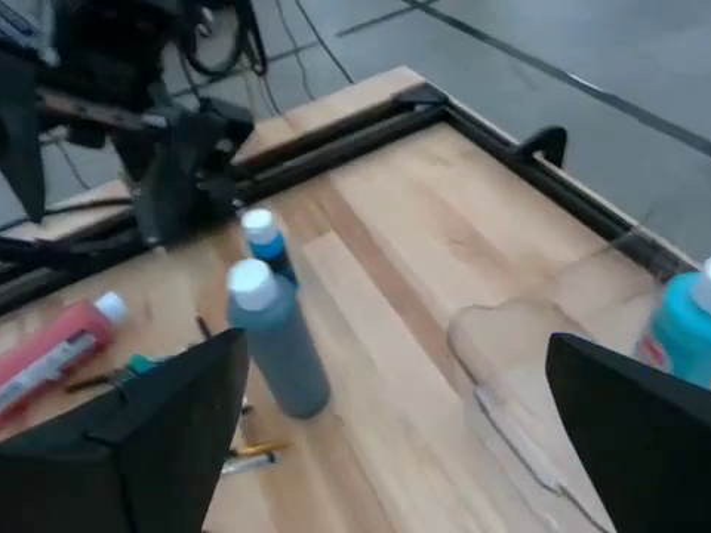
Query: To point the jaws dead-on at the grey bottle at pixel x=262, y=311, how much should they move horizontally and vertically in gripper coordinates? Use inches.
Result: left 2.7 and down 3.1
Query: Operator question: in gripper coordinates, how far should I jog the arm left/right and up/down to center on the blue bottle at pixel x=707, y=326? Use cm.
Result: right 18.3 and down 6.6
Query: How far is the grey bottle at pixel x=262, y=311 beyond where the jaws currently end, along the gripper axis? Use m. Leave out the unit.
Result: 0.186
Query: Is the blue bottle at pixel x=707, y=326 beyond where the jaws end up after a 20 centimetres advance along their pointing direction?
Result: No
